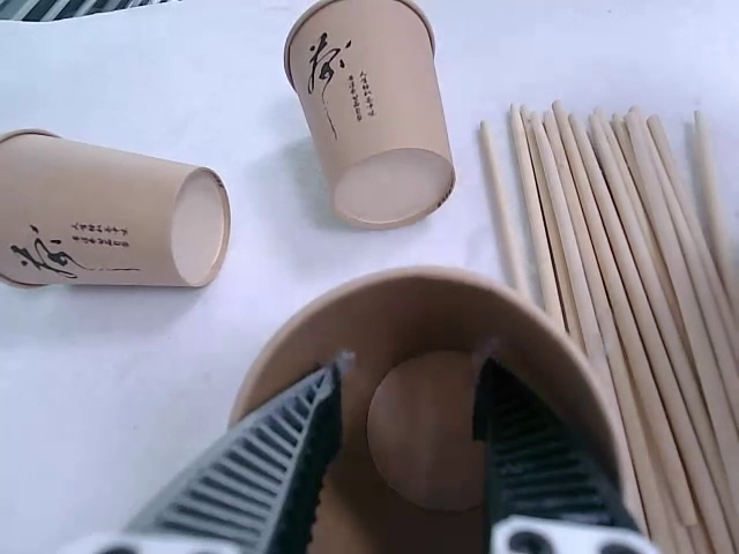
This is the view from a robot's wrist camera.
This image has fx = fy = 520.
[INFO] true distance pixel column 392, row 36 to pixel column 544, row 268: 117mm.
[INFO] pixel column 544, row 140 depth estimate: 247mm.
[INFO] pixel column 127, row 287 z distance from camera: 256mm.
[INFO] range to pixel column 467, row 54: 302mm.
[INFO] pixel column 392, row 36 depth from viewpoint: 224mm.
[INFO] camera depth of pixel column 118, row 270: 219mm.
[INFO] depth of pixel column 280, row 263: 244mm.
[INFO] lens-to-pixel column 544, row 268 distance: 209mm.
